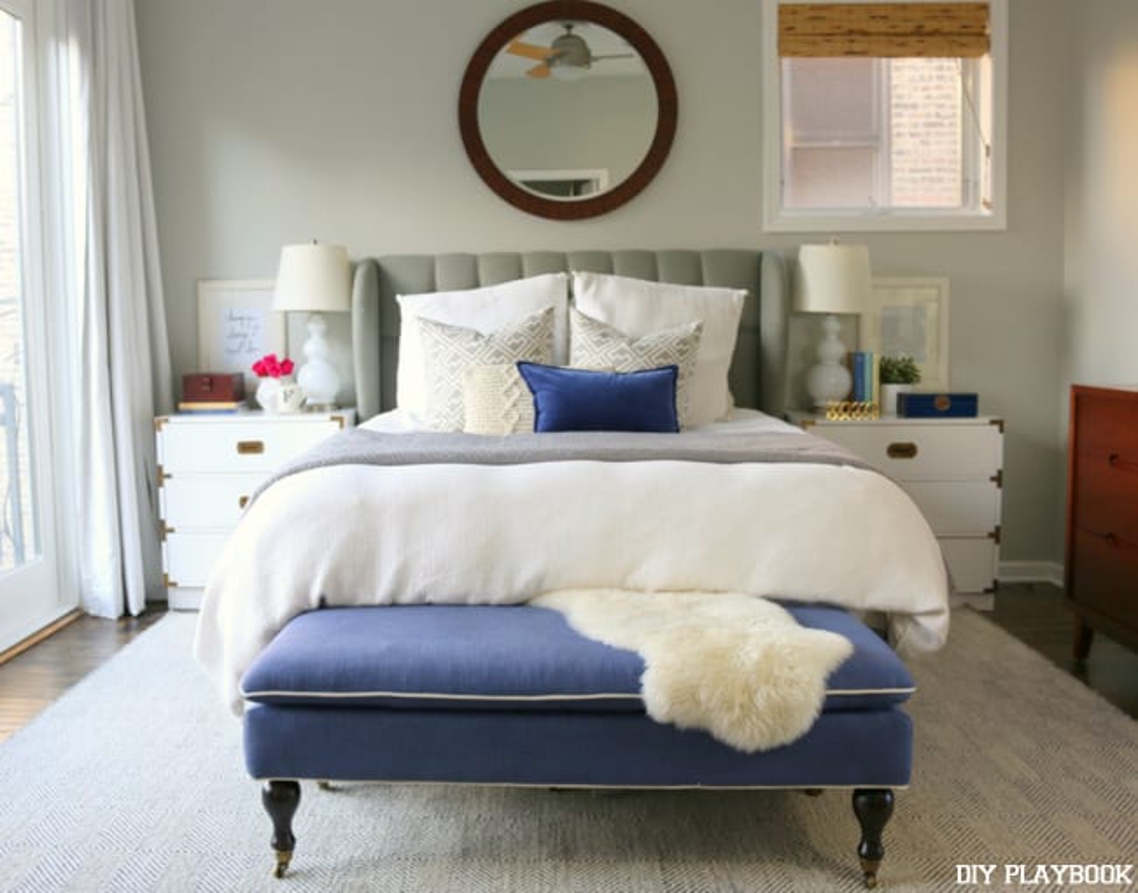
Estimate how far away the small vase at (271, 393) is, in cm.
422.7
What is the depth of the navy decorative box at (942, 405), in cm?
410.2
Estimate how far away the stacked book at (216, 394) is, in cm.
427.3
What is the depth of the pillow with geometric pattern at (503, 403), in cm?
354.1
